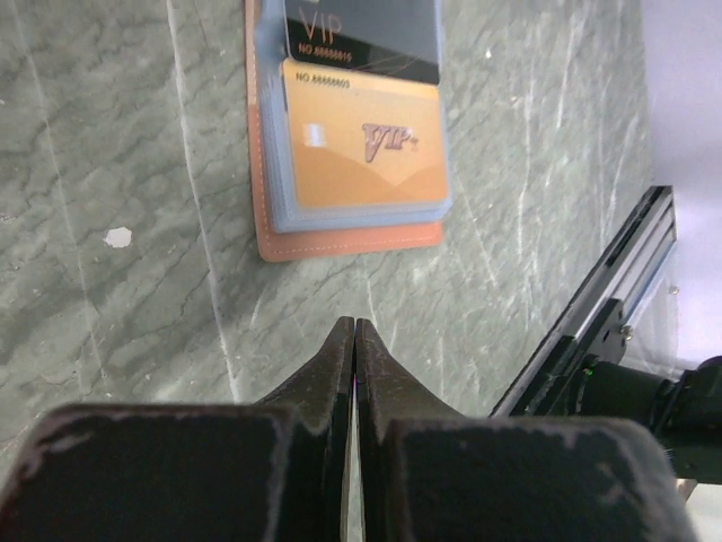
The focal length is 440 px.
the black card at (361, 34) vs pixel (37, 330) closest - pixel (37, 330)
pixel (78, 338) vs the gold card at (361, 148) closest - pixel (78, 338)
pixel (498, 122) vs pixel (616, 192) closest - pixel (498, 122)
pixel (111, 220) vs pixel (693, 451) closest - pixel (111, 220)
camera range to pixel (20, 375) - 5.0 inches
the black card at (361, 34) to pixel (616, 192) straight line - 13.2 inches
